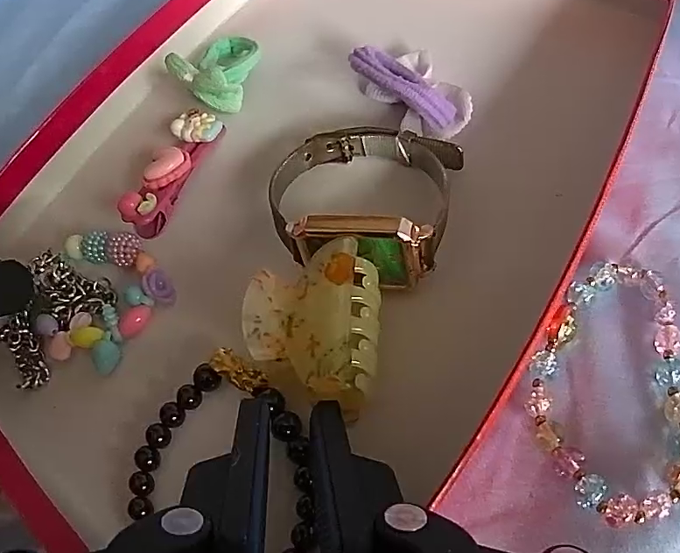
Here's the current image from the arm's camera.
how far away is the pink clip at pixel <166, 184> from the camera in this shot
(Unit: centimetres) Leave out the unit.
19.1
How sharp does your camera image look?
The image is a little soft, but the main objects are still easy to make out.
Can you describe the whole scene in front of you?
I see a shallow, pale-lined tray with red edges holding small accessories, including hair ties, hair clips, a watch and beaded jewelry. A beaded loop in pastel colors lies on shiny fabric to the right of the tray. My dark gripper jaws reach in from the bottom of the view.
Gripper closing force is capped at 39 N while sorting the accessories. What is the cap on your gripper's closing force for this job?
My gripper's closing force is capped at 39 N.
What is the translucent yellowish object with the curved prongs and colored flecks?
It is a hair claw clip.
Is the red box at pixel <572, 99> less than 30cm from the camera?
yes
